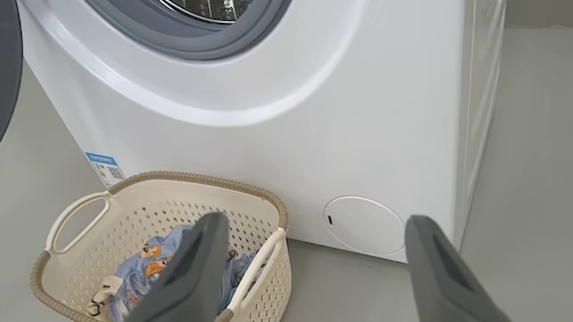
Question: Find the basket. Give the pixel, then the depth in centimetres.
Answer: (192, 183), 62.8cm

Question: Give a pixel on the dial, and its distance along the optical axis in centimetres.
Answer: I can't find the dial in this picture.

